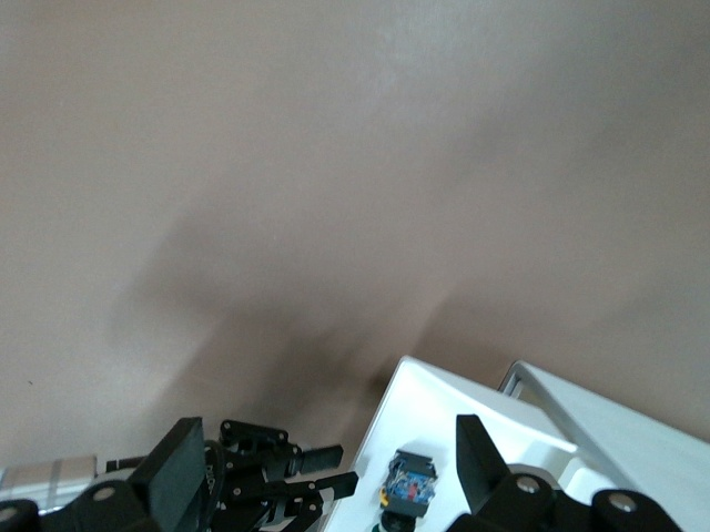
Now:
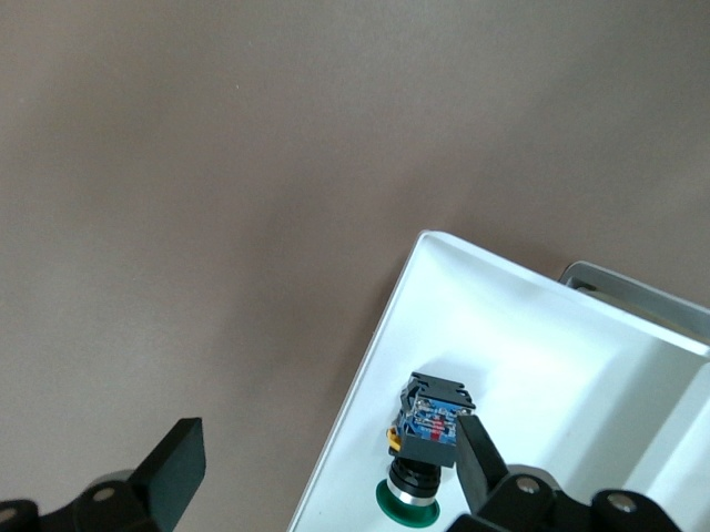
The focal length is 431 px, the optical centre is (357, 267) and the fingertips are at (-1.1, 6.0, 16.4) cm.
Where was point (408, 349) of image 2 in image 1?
[394, 434]
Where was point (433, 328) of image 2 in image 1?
[410, 420]
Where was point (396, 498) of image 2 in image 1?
out of view
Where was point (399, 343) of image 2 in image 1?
[388, 430]
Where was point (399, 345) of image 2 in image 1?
[388, 432]
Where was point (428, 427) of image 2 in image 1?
[406, 491]
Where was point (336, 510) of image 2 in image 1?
out of view
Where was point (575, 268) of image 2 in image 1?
[516, 366]
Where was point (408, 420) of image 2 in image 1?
[393, 486]
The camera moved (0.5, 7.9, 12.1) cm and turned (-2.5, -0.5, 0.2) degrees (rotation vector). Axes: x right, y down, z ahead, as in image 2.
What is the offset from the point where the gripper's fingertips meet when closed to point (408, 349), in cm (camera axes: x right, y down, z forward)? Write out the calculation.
Match in image 1: (394, 434)
Lens distortion: small
Without the rotation = (394, 434) rotated by (2.5, 0.5, -0.2) degrees = (398, 413)
Shift in y = 413 - 349 = 64 px
Pixels from centre = 413 - 267 = 146 px
Depth = (focal length * move down - pixels from centre * move ahead) / shift = (431 * 7.9 - 146 * 12.1) / 64 = (3404.9 - 1766.6) / 64 = 1638.3 / 64 = 25.6 cm
Right of the camera = (x - centre x) * depth / focal length = (408 - 357) * 25.6 / 431 = 3.0 cm
Down from the camera = (y - centre y) * depth / focal length = (349 - 267) * 25.6 / 431 = 4.9 cm
Offset = (right, down, depth) - fingertips = (3.0, 4.9, 25.6) - (-1.1, 6.0, 16.4) = (4.1, -1.1, 9.2) cm
Between the fingers? no
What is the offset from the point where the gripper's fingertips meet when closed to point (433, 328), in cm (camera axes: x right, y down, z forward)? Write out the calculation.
Match in image 1: (410, 420)
Lens distortion: small
Without the rotation = (410, 420) rotated by (2.5, 0.5, -0.2) degrees = (414, 399)
Shift in y = 399 - 328 = 71 px
Pixels from centre = 399 - 267 = 132 px
Depth = (focal length * move down - pixels from centre * move ahead) / shift = (431 * 7.9 - 132 * 12.1) / 71 = (3404.9 - 1597.2) / 71 = 1807.7 / 71 = 25.5 cm
Right of the camera = (x - centre x) * depth / focal length = (433 - 357) * 25.5 / 431 = 4.5 cm
Down from the camera = (y - centre y) * depth / focal length = (328 - 267) * 25.5 / 431 = 3.6 cm
Offset = (right, down, depth) - fingertips = (4.5, 3.6, 25.5) - (-1.1, 6.0, 16.4) = (5.6, -2.4, 9.1) cm
Between the fingers? no
